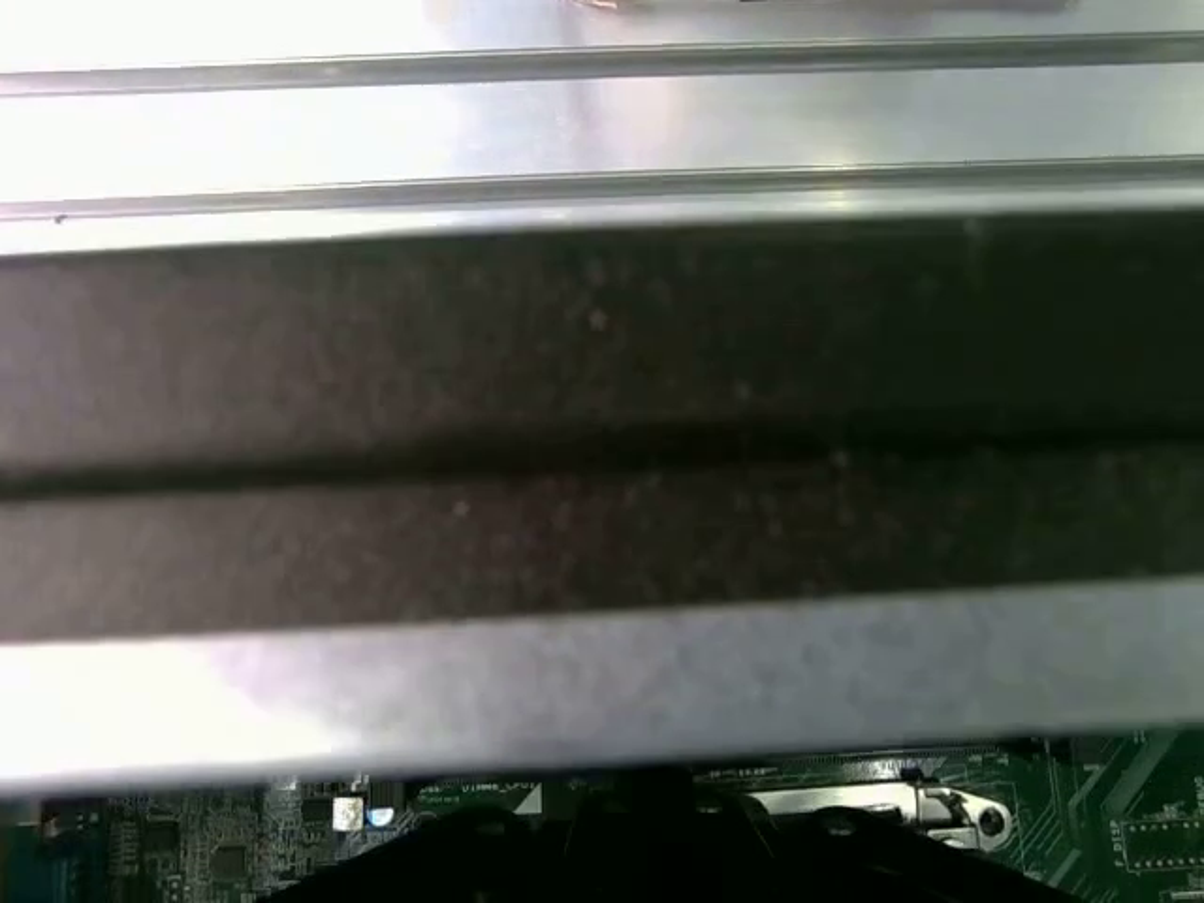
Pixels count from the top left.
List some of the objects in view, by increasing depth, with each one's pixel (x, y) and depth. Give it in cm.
1. silver metal lever: [952, 817]; 16.4 cm
2. silver metal bar: [896, 798]; 16.5 cm
3. green circuit board: [1103, 819]; 16.8 cm
4. silver metal bar: [271, 121]; 20.9 cm

